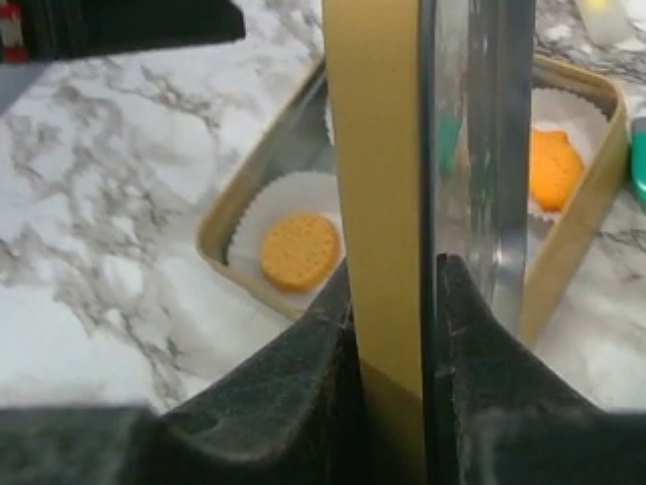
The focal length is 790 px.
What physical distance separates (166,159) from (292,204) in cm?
12.7

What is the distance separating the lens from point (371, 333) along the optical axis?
101 millimetres

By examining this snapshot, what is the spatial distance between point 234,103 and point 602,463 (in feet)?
1.781

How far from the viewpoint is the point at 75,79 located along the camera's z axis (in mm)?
640

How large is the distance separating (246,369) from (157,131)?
0.503m

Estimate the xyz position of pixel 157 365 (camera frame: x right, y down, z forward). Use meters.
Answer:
(-0.095, 0.071, 0.494)

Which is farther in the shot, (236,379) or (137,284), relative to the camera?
(137,284)

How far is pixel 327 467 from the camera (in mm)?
76

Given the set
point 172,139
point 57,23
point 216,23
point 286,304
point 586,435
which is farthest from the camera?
point 172,139

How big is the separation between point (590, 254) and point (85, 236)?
33.8cm

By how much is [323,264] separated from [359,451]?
1.168 feet

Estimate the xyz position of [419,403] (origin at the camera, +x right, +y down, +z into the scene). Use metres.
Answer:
(0.013, 0.021, 0.103)

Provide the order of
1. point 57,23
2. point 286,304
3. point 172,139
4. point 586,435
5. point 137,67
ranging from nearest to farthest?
1. point 586,435
2. point 57,23
3. point 286,304
4. point 172,139
5. point 137,67

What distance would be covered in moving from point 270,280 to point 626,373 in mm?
204

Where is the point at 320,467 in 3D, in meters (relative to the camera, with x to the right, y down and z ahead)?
(0.000, 0.020, 0.074)

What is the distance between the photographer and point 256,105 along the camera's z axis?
21.67 inches

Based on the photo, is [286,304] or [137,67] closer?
[286,304]

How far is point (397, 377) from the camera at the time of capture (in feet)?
0.337

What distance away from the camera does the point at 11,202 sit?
0.606 m

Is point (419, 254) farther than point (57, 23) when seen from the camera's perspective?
No

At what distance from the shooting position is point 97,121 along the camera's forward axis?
1.996ft

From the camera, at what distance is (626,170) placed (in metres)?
0.401

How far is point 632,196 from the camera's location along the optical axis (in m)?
0.410
